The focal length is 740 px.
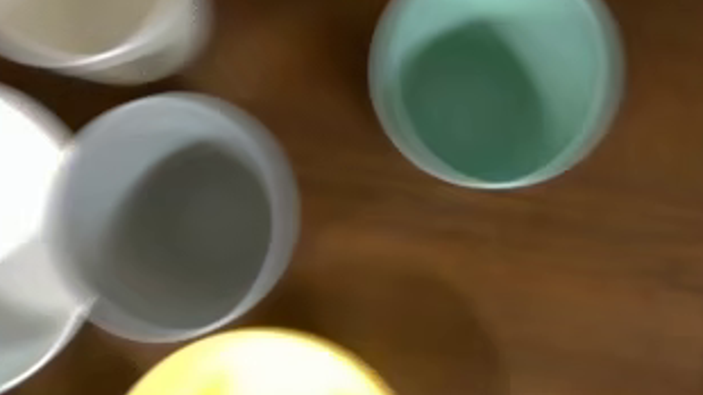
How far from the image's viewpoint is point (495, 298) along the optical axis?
32.0 cm

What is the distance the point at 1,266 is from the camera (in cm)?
32.0

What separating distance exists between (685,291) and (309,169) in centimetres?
17.4

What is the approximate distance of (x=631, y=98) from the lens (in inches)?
12.78

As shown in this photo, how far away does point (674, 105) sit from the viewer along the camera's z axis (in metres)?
0.324

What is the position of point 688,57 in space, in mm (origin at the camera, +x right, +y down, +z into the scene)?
(150, -62, 326)

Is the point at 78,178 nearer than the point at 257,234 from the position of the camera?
Yes

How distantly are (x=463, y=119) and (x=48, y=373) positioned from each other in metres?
0.211

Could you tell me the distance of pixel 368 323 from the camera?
32.0 centimetres

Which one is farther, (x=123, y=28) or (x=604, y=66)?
(x=123, y=28)

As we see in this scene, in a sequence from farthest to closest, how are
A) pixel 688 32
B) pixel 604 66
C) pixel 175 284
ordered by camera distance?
1. pixel 688 32
2. pixel 175 284
3. pixel 604 66

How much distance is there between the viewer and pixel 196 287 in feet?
1.025

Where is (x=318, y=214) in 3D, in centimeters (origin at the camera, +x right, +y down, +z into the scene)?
(-1.4, 0.8, 32.2)

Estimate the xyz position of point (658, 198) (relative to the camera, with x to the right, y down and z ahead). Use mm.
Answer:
(136, 1, 322)

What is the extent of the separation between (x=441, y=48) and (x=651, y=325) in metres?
0.152

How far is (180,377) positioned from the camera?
291 mm

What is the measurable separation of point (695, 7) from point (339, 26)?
0.523 feet

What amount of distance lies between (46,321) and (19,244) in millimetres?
35

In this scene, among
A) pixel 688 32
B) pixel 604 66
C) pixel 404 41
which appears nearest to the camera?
pixel 604 66

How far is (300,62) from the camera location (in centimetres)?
32.7

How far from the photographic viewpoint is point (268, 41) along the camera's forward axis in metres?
0.327

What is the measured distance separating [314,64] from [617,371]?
0.189 meters
